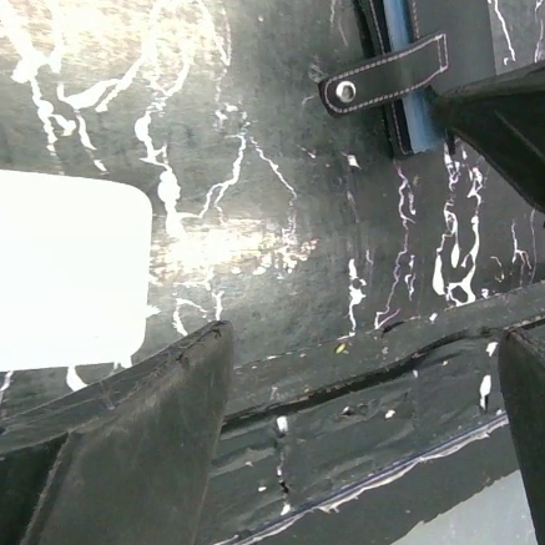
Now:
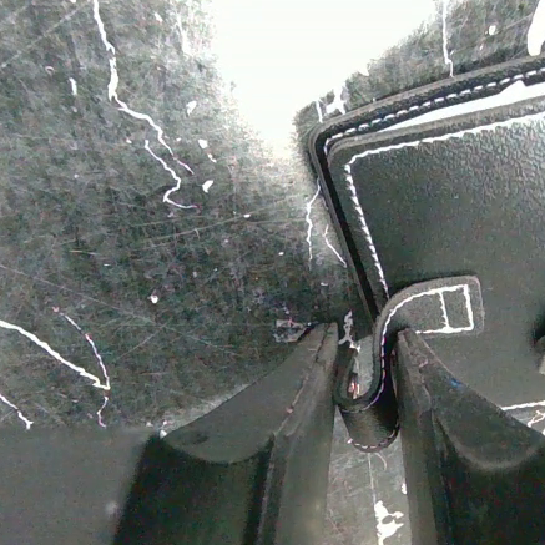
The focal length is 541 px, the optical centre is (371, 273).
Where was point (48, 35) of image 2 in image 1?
out of view
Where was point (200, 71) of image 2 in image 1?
out of view
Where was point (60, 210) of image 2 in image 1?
out of view
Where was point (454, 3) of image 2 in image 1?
out of view
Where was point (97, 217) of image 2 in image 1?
out of view
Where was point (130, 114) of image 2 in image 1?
out of view
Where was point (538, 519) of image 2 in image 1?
on the gripper
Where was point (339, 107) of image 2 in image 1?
out of view
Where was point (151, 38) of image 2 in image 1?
out of view
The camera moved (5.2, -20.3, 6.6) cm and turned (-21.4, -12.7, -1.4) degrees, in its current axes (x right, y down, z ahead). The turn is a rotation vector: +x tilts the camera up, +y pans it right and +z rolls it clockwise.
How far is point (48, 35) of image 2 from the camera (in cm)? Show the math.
Match in image 1: out of view, so can't triangulate
Estimated depth ≈ 8.9 cm
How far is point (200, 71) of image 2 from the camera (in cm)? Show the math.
Match in image 1: out of view, so can't triangulate
Estimated depth ≈ 10.2 cm
